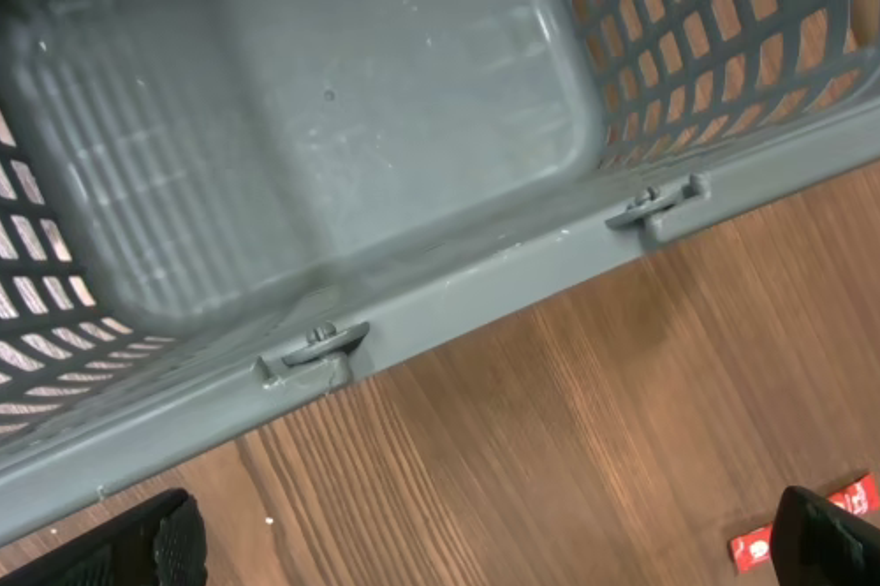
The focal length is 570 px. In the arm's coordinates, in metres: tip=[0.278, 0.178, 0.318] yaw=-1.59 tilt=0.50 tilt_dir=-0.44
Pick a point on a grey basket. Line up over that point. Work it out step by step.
Grey basket: pixel (451, 301)
Where the gripper would land: (388, 360)
Error right in the picture: about 0.004 m
Error up in the picture: about 0.037 m
Picture right, in the arm's axes = (cos(yaw), sin(yaw)) = (cos(-1.59), sin(-1.59)) = (-0.019, -1.000)
Picture up, in the arm's axes = (-sin(yaw), cos(yaw)) = (1.000, -0.019)
Move = error right * picture right + error up * picture up = 0.004 * (-0.019, -1.000) + 0.037 * (1.000, -0.019) = (0.037, -0.005) m
New position = tip + move = (0.278, 0.178) + (0.037, -0.005) = (0.315, 0.173) m
Distance to move = sqrt(0.037^2 + (-0.005)^2) = 0.037 m
Lined up to begin with (within 0.02 m)? 0.037 >= 0.02, so no
